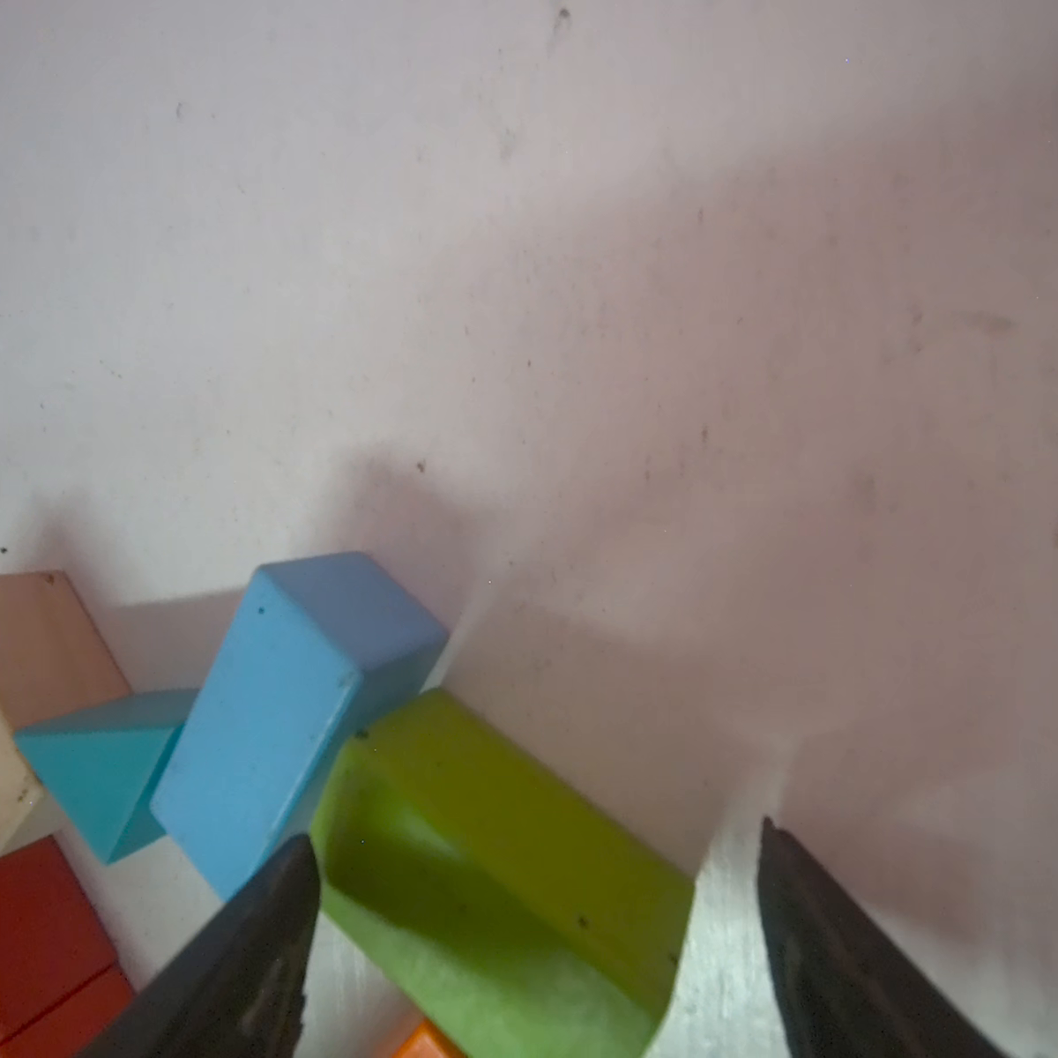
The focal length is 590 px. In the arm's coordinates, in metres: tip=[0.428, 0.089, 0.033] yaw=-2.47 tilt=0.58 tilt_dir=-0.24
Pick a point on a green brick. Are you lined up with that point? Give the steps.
Green brick: at (506, 881)
Going straight down, the gripper lands at: (550, 866)
Gap right in the picture: about -0.005 m
Gap up in the picture: about 0.000 m
Picture right, in the arm's axes = (cos(yaw), sin(yaw)) = (cos(-2.47), sin(-2.47)) = (-0.783, -0.622)
Picture up, in the arm's axes = (-sin(yaw), cos(yaw)) = (0.622, -0.783)
Move = gap right * picture right + gap up * picture up = -0.005 * (-0.783, -0.622) + 0.000 * (0.622, -0.783) = (0.004, 0.003) m
Goal = tip + move = (0.428, 0.089) + (0.004, 0.003) = (0.432, 0.092) m
Length of the move = sqrt(0.004^2 + 0.003^2) = 0.005 m
Lined up (within 0.02 m)? 0.005 < 0.02, so yes
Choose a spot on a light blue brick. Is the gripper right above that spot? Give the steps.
Light blue brick: at (285, 722)
Going straight down, the gripper lands at: (550, 866)
Gap right in the picture: about -0.048 m
Gap up in the picture: about 0.017 m
Picture right, in the arm's axes = (cos(yaw), sin(yaw)) = (cos(-2.47), sin(-2.47)) = (-0.783, -0.622)
Picture up, in the arm's axes = (-sin(yaw), cos(yaw)) = (0.622, -0.783)
Move = gap right * picture right + gap up * picture up = -0.048 * (-0.783, -0.622) + 0.017 * (0.622, -0.783) = (0.048, 0.017) m
Goal = tip + move = (0.428, 0.089) + (0.048, 0.017) = (0.476, 0.106) m
Length of the move = sqrt(0.048^2 + 0.017^2) = 0.051 m
Lined up (within 0.02 m)? 0.051 >= 0.02, so no
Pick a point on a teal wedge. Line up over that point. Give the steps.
Teal wedge: at (103, 769)
Going straight down, the gripper lands at: (550, 866)
Gap right in the picture: about -0.098 m
Gap up in the picture: about 0.002 m
Picture right, in the arm's axes = (cos(yaw), sin(yaw)) = (cos(-2.47), sin(-2.47)) = (-0.783, -0.622)
Picture up, in the arm's axes = (-sin(yaw), cos(yaw)) = (0.622, -0.783)
Move = gap right * picture right + gap up * picture up = -0.098 * (-0.783, -0.622) + 0.002 * (0.622, -0.783) = (0.078, 0.059) m
Goal = tip + move = (0.428, 0.089) + (0.078, 0.059) = (0.506, 0.148) m
Length of the move = sqrt(0.078^2 + 0.059^2) = 0.098 m
Lined up before moving (within 0.02 m)? 0.098 >= 0.02, so no
